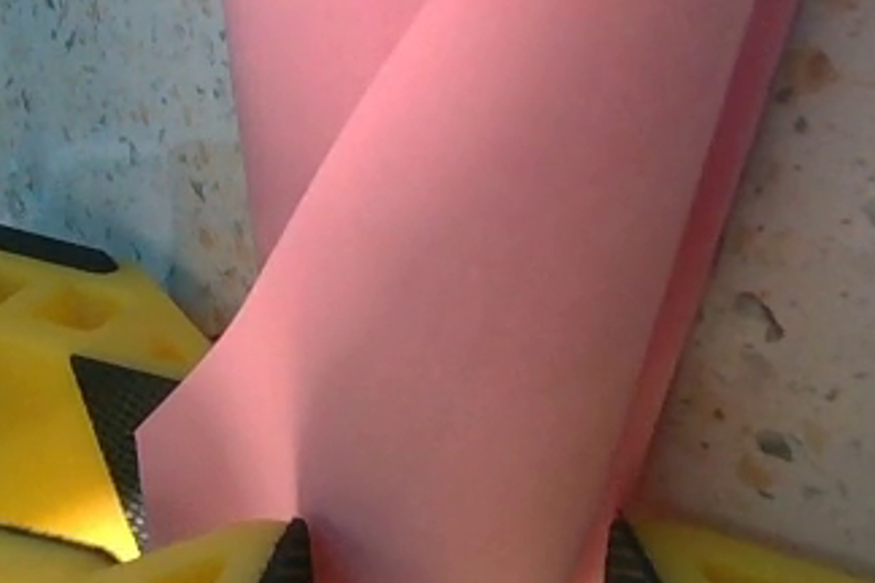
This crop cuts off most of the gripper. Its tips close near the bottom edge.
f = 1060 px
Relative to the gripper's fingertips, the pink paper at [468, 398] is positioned 0.1 centimeters right, 1.6 centimeters up and 0.4 centimeters forward.
